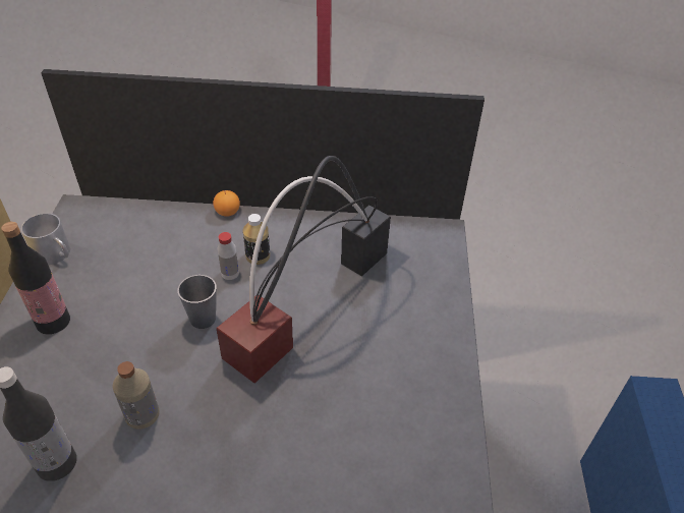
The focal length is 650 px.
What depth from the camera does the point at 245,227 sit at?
1619 mm

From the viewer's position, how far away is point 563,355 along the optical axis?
2608 millimetres

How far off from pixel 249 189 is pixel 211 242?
27.6cm

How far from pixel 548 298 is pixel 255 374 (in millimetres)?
1787

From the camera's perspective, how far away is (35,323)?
4.869 feet

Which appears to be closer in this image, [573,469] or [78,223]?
[78,223]

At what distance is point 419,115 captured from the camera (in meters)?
1.72

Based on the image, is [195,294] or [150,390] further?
[195,294]

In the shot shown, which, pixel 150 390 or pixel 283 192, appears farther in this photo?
pixel 283 192

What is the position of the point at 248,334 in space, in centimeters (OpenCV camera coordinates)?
(-19.6, 16.4, 137.4)

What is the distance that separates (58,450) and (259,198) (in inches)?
37.78

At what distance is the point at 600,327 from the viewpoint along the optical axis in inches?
106.94

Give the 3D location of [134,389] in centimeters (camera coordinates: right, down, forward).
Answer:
(-39.8, 25.5, 125.7)

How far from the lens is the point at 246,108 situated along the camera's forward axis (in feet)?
5.70

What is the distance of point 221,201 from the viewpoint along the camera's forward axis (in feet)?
5.76

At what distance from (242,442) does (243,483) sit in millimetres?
89

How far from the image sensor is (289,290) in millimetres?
1614
